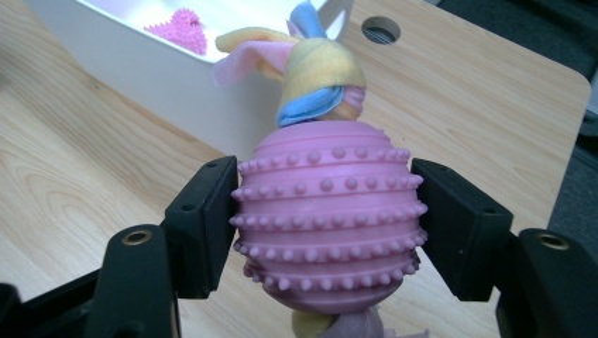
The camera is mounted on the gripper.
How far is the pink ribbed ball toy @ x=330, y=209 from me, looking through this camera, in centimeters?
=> Approximately 7.1 cm.
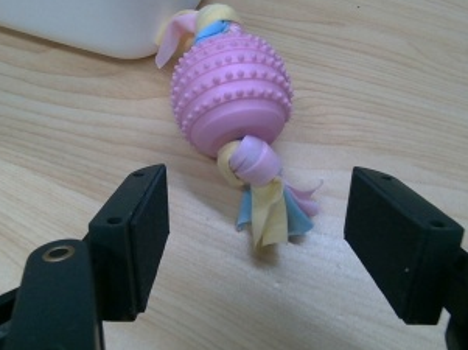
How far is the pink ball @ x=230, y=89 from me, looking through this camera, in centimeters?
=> Approximately 13.4 cm.
